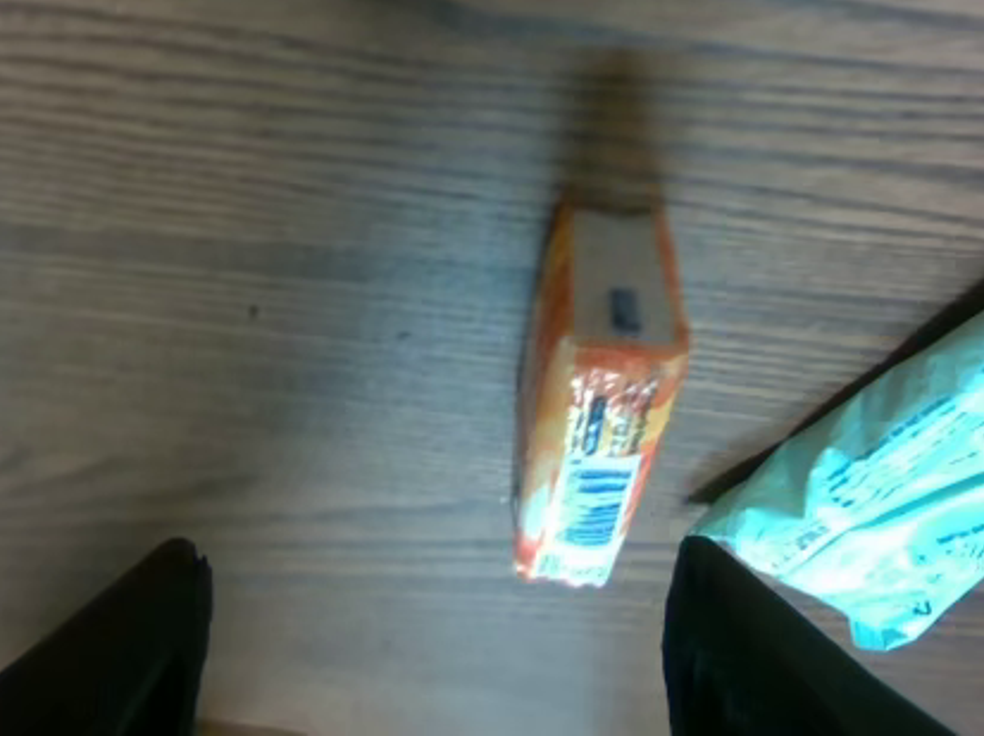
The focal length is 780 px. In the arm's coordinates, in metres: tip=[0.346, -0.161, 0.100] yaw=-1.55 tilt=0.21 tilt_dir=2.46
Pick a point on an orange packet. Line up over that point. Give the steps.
Orange packet: at (608, 339)
Spot straight below the gripper: (484, 193)
Gap right in the image ≈ 0.027 m
Gap up in the image ≈ -0.003 m
Image right, in the arm's axes = (cos(yaw), sin(yaw)) = (cos(-1.55), sin(-1.55)) = (0.021, -1.000)
Image up, in the arm's axes = (-sin(yaw), cos(yaw)) = (1.000, 0.021)
Move = gap right * image right + gap up * image up = 0.027 * (0.021, -1.000) + (-0.003) * (1.000, 0.021) = (-0.002, -0.027) m
New position = tip + move = (0.346, -0.161) + (-0.002, -0.027) = (0.344, -0.188) m
Distance to move = sqrt((-0.002)^2 + (-0.027)^2) = 0.027 m
Lined up to begin with (within 0.02 m)? 0.027 >= 0.02, so no
